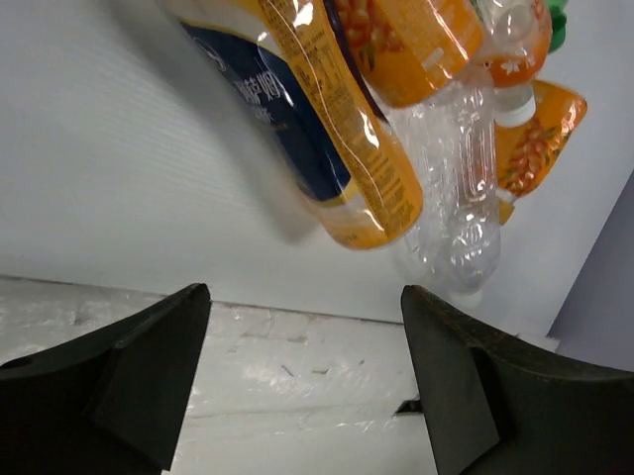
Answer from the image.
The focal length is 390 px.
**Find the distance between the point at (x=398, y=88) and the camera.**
19.8 cm

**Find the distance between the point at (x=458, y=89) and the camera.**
22.9 cm

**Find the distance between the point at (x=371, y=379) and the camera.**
38.6 cm

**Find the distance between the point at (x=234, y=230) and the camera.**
23.3 cm

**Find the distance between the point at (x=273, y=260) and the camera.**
26.0 cm

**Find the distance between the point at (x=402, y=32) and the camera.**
17.6 cm

